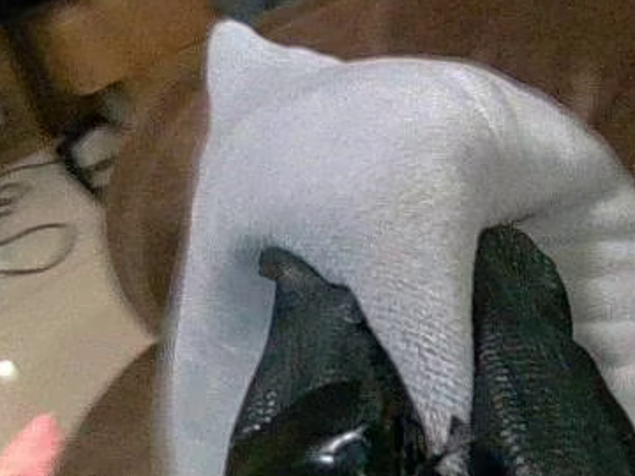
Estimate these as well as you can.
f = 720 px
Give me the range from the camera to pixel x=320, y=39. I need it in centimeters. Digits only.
73.1
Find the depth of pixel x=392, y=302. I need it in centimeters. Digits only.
6.7
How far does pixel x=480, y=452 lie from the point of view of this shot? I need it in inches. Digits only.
2.4
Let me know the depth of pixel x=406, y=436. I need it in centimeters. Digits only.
6.2
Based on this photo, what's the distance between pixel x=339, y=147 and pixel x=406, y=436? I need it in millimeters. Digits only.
33
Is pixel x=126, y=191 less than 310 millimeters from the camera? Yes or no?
No.
